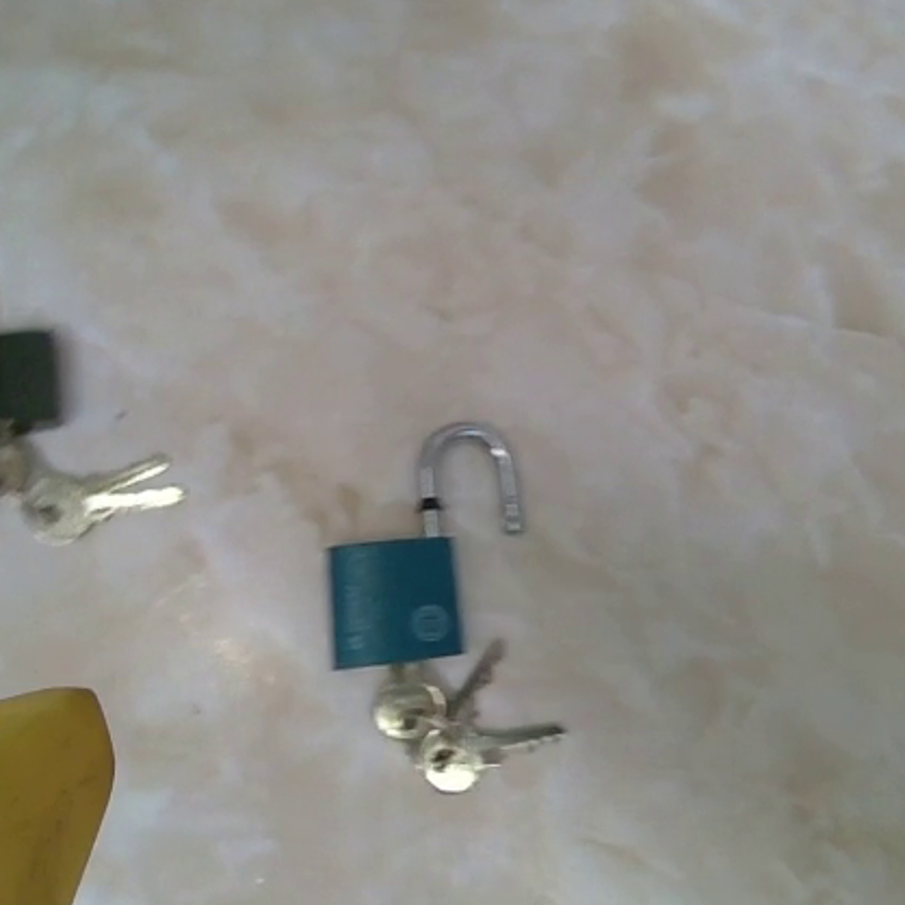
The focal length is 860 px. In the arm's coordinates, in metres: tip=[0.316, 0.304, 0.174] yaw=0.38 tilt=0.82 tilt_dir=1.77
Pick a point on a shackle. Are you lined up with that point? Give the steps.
Shackle: at (462, 431)
Spot straight below the gripper: (420, 724)
Error right in the image ~ 0.010 m
Error up in the image ~ 0.087 m
Image right, in the arm's axes = (cos(yaw), sin(yaw)) = (cos(0.38), sin(0.38)) = (0.929, 0.371)
Image up, in the arm's axes = (-sin(yaw), cos(yaw)) = (-0.371, 0.929)
Move = error right * image right + error up * image up = 0.010 * (0.929, 0.371) + 0.087 * (-0.371, 0.929) = (-0.023, 0.085) m
Target = tip + move = (0.316, 0.304) + (-0.023, 0.085) = (0.293, 0.389) m
Distance to move = sqrt((-0.023)**2 + 0.085**2) = 0.088 m
Lined up (within 0.02 m)? 0.088 >= 0.02, so no
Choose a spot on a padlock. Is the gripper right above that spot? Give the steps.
Padlock: at (392, 589)
Spot straight below the gripper: (420, 724)
Error right in the image ~ -0.011 m
Error up in the image ~ 0.035 m
Image right, in the arm's axes = (cos(yaw), sin(yaw)) = (cos(0.38), sin(0.38)) = (0.929, 0.371)
Image up, in the arm's axes = (-sin(yaw), cos(yaw)) = (-0.371, 0.929)
Move = error right * image right + error up * image up = -0.011 * (0.929, 0.371) + 0.035 * (-0.371, 0.929) = (-0.023, 0.028) m
Target = tip + move = (0.316, 0.304) + (-0.023, 0.028) = (0.293, 0.332) m
Distance to move = sqrt((-0.023)**2 + 0.028**2) = 0.036 m
Lined up (within 0.02 m)? 0.036 >= 0.02, so no
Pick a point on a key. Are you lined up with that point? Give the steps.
Key: at (61, 507)
Spot straight below the gripper: (420, 724)
Error right in the image ~ -0.104 m
Error up in the image ~ 0.058 m
Image right, in the arm's axes = (cos(yaw), sin(yaw)) = (cos(0.38), sin(0.38)) = (0.929, 0.371)
Image up, in the arm's axes = (-sin(yaw), cos(yaw)) = (-0.371, 0.929)
Move = error right * image right + error up * image up = -0.104 * (0.929, 0.371) + 0.058 * (-0.371, 0.929) = (-0.118, 0.015) m
Target = tip + move = (0.316, 0.304) + (-0.118, 0.015) = (0.198, 0.319) m
Distance to move = sqrt((-0.118)**2 + 0.015**2) = 0.119 m
Lined up (within 0.02 m)? 0.119 >= 0.02, so no
